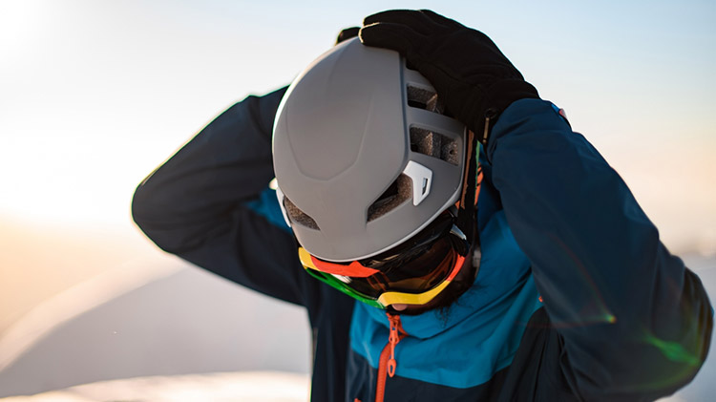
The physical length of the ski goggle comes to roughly 7.2 inches.
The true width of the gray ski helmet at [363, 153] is 9.0 inches.
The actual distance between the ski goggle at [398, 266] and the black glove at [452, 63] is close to 9.2 inches.
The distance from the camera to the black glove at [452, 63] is 30.9 inches.
